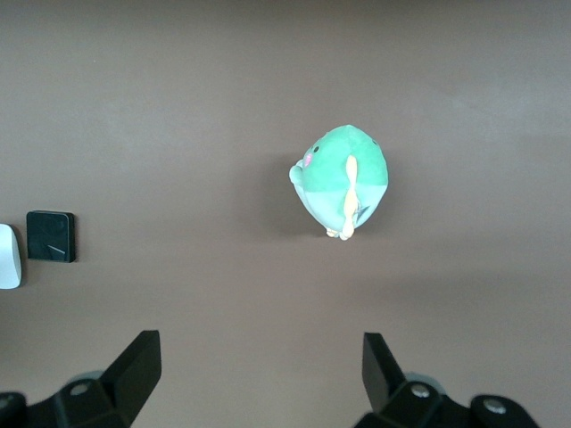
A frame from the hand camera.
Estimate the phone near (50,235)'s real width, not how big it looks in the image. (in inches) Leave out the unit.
3.1

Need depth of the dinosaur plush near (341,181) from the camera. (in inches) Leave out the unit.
15.6

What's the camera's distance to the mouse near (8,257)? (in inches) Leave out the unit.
22.3

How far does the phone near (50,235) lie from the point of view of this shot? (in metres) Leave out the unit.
0.572

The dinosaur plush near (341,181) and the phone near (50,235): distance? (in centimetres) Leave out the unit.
49.6

